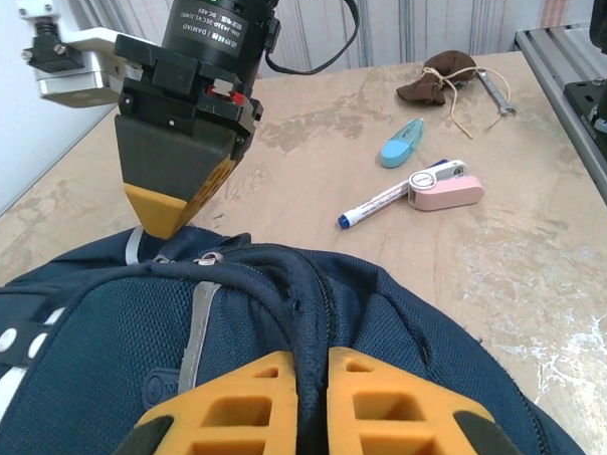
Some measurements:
Which object has the greater depth, pixel <217, 401> or pixel <262, 139>?
[a] pixel <262, 139>
[b] pixel <217, 401>
[a]
What depth would a depth sensor at the camera report for pixel <177, 32>?
[a] 11.9 cm
[b] 19.8 cm
[b]
What's the camera's distance to pixel <111, 153>?
[a] 15.6 cm
[b] 60.1 cm
[c] 7.9 cm
[d] 30.6 cm
[b]
How far does the camera sit from pixel <460, 121>?
[a] 47.9 cm
[b] 226.8 cm
[c] 104.3 cm
[a]
